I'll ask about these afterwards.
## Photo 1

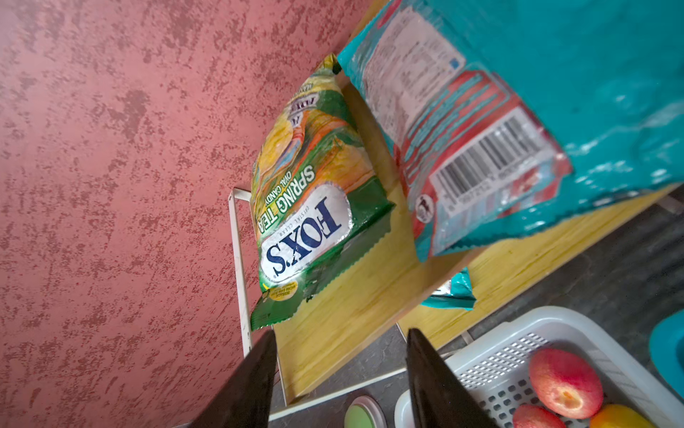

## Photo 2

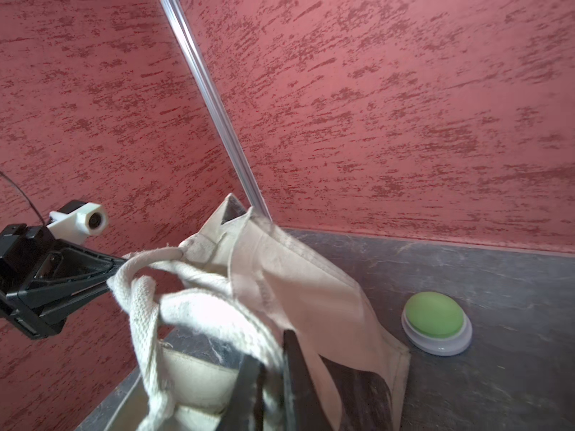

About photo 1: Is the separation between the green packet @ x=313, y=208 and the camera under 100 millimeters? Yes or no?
No.
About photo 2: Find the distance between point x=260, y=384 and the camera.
72 millimeters.
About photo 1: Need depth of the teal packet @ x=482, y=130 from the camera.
84 millimeters.
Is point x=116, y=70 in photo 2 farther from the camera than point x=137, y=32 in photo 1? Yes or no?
Yes.
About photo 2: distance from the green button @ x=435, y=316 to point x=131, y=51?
787 millimeters.
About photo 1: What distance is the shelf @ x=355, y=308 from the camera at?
142 millimeters.
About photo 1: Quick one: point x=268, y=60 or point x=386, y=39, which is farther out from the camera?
Point x=268, y=60.
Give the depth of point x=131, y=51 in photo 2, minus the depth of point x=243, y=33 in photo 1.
344 millimeters.
